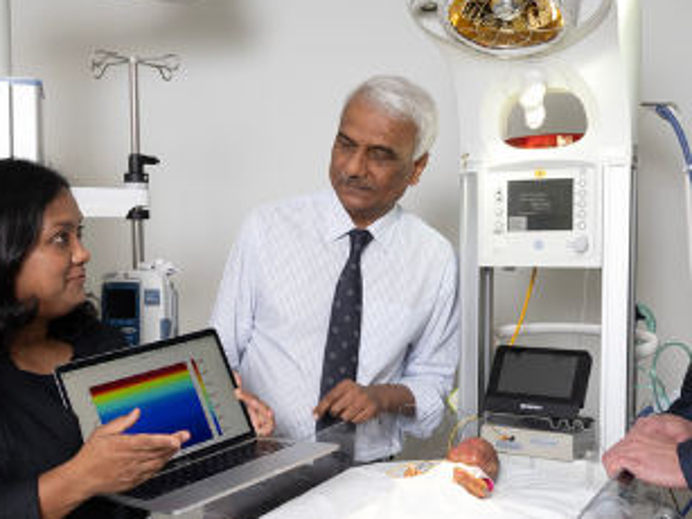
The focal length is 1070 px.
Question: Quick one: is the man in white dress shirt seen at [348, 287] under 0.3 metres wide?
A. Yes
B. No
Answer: B

